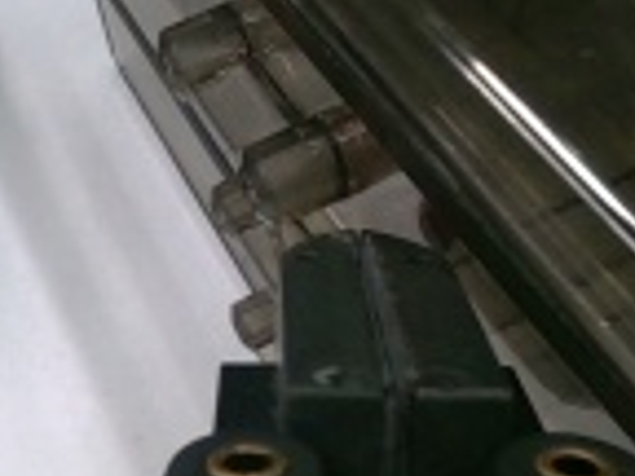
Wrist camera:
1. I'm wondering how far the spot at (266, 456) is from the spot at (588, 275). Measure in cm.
2.8
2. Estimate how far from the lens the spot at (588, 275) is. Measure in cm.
7.6
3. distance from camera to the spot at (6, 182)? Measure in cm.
23.6
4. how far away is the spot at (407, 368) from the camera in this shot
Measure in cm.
7.9
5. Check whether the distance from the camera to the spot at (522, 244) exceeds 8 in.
No
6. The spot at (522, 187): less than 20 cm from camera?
Yes
